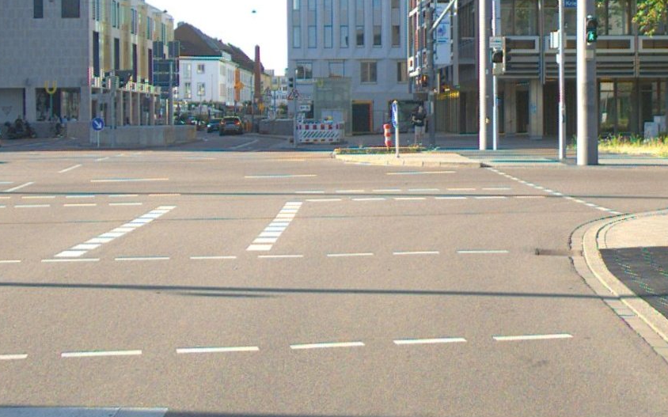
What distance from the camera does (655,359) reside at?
780 cm

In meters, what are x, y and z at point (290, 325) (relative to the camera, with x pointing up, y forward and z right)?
(-0.77, 8.96, -0.30)

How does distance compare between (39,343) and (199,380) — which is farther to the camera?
(39,343)

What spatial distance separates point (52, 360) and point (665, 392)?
11.7 ft

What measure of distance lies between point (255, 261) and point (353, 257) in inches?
40.0

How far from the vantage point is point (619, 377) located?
23.9 ft

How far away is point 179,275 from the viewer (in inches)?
452

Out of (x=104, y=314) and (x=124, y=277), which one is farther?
(x=124, y=277)

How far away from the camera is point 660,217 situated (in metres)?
17.1

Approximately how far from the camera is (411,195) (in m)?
21.2

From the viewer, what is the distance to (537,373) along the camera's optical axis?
731cm

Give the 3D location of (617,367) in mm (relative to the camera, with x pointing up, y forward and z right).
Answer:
(-898, 7540, 1675)

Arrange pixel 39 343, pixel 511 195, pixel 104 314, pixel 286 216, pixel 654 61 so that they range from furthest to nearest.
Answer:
pixel 654 61 > pixel 511 195 > pixel 286 216 > pixel 104 314 > pixel 39 343

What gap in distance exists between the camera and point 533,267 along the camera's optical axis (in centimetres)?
1215

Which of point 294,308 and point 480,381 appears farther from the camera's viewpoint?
point 294,308

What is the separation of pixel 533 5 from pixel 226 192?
46565 millimetres

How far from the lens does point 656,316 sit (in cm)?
923

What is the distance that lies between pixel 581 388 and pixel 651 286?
4.00 meters

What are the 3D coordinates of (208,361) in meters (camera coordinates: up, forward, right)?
(-0.86, 7.81, -0.74)

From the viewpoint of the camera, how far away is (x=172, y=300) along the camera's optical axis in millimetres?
10117

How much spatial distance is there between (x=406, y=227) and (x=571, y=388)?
8.90 meters

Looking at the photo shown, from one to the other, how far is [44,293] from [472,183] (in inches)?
564

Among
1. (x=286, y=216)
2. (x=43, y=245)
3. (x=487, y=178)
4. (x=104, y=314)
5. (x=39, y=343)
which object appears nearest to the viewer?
(x=39, y=343)
